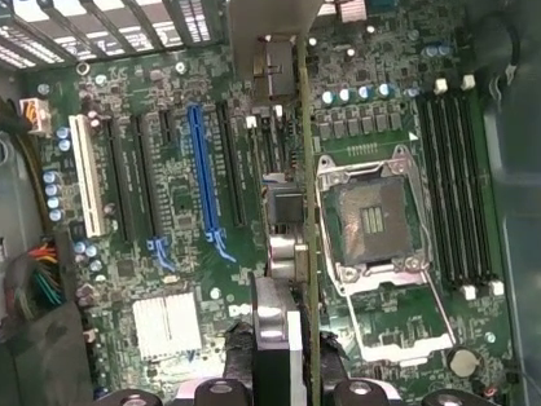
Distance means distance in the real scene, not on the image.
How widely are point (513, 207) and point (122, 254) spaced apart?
0.276 m

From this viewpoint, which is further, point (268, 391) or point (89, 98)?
point (89, 98)

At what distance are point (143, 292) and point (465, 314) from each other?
23.6 cm

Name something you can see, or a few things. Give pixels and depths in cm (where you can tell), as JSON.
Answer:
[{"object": "gpu", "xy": [284, 213]}, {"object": "square silver chip holder", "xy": [374, 226], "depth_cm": 37.1}]

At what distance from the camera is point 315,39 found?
0.357 m

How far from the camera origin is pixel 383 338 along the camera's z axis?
1.233 feet

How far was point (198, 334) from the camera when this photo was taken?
1.194 feet

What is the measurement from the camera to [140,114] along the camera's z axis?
36.0 cm

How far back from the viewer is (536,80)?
11.85 inches

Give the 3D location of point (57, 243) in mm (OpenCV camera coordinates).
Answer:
(-145, 28, 343)

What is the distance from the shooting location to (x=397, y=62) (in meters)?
0.370

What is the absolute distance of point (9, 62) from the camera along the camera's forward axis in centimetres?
33.0

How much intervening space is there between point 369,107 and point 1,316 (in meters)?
0.275

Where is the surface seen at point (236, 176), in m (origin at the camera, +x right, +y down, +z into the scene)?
(-0.025, -0.019, 0.365)

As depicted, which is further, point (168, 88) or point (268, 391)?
point (168, 88)

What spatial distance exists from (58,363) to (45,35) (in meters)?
0.195

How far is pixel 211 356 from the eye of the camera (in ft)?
1.213

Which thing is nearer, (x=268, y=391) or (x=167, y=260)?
(x=268, y=391)
